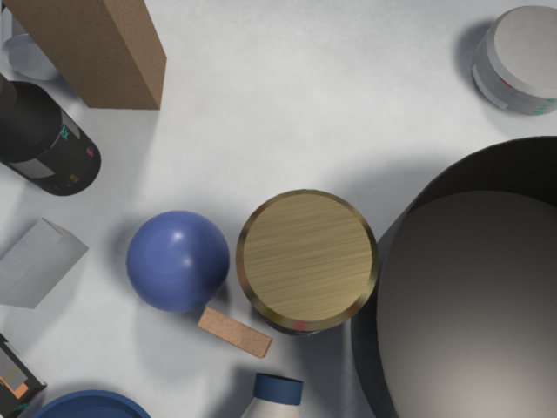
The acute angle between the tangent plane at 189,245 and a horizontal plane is 23°.
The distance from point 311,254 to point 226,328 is 80 mm.
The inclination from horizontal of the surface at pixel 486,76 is 90°.
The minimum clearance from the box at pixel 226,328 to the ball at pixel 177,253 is 7 mm.
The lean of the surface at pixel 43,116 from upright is 32°.
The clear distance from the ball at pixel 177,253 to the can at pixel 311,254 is 14 mm.
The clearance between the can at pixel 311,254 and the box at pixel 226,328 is 6 mm.
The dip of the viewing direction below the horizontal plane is 72°.
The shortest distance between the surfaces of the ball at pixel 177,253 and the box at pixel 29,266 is 44 mm.
